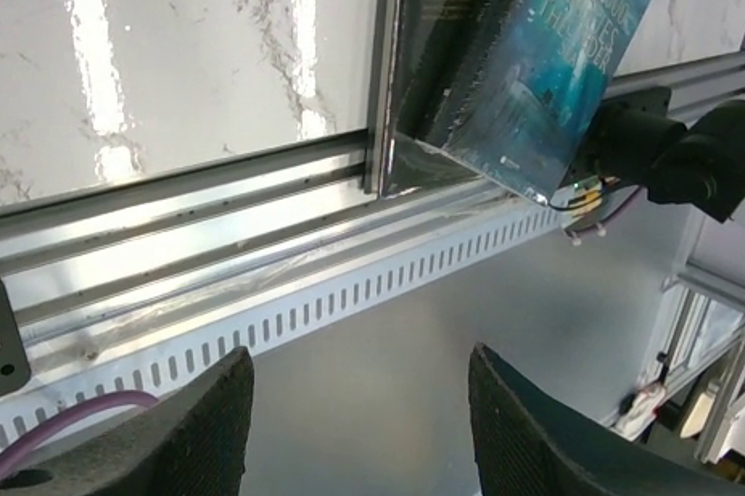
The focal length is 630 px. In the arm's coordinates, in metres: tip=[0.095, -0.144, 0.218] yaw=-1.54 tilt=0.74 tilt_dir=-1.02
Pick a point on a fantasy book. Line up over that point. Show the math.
Fantasy book: at (555, 24)
Where the gripper would land: (74, 130)
Gap right in the picture ≈ 0.296 m
Gap up in the picture ≈ 0.021 m
Picture right, in the arm's axes = (cos(yaw), sin(yaw)) = (cos(-1.54), sin(-1.54)) = (0.031, -1.000)
Picture up, in the arm's axes = (-sin(yaw), cos(yaw)) = (1.000, 0.031)
Move = gap right · picture right + gap up · picture up = 0.296 · (0.031, -1.000) + 0.021 · (1.000, 0.031) = (0.030, -0.295) m
New position = tip + move = (0.095, -0.144) + (0.030, -0.295) = (0.125, -0.439) m
Length of the move = √(0.030² + (-0.295)²) = 0.297 m
Already lined up (within 0.02 m)? 0.297 ≥ 0.02, so no
